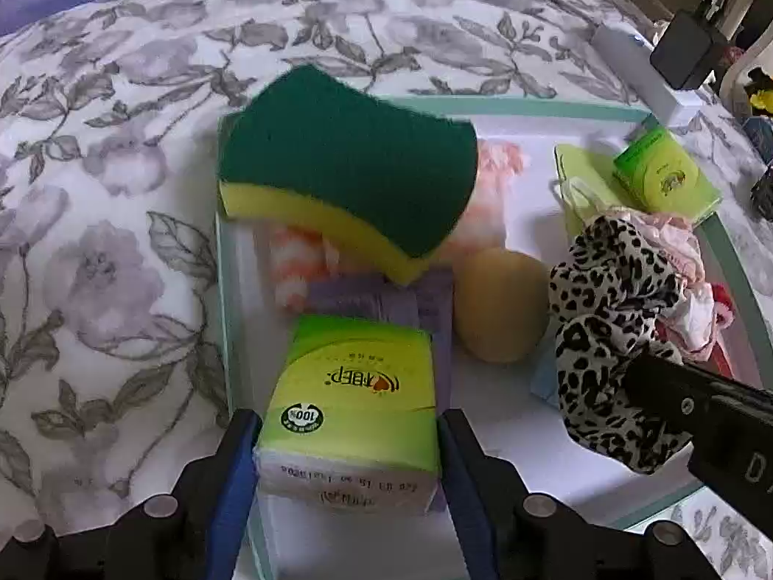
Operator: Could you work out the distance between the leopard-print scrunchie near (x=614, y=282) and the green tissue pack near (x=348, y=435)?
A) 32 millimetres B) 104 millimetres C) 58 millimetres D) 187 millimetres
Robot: B
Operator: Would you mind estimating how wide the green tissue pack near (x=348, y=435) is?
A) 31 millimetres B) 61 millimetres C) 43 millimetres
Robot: C
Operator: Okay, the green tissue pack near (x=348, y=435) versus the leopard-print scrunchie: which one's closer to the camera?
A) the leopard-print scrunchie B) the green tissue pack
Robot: B
